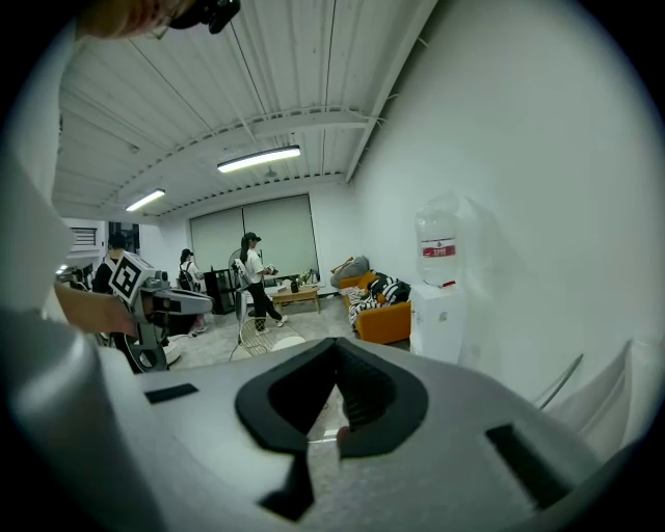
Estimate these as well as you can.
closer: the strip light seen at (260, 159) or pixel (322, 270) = strip light seen at (260, 159)
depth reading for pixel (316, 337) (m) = 2.11
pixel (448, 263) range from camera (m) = 0.83
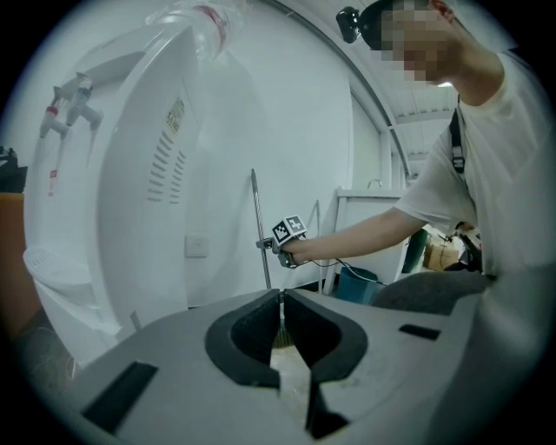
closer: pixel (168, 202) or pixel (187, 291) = pixel (168, 202)
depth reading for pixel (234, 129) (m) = 0.49
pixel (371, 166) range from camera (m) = 1.62
